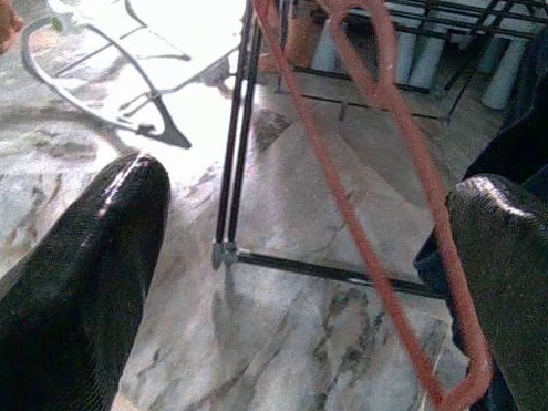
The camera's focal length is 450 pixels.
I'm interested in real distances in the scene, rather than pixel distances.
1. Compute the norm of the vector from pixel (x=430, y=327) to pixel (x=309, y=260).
10.8 in
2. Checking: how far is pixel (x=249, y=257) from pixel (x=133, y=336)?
32.8 in
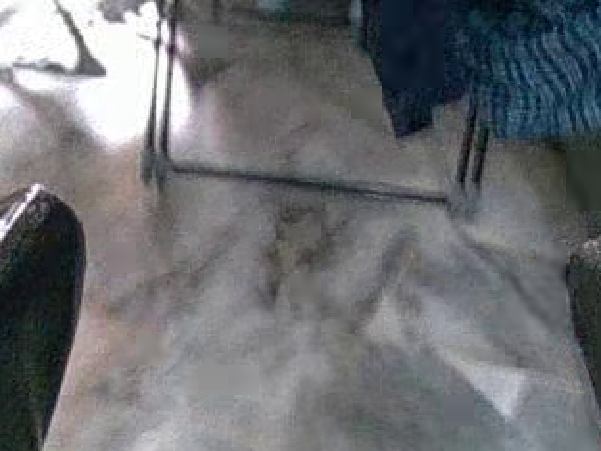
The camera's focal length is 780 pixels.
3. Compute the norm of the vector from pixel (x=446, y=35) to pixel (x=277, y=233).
22.9 in
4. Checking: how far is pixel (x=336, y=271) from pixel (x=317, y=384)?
9.4 in
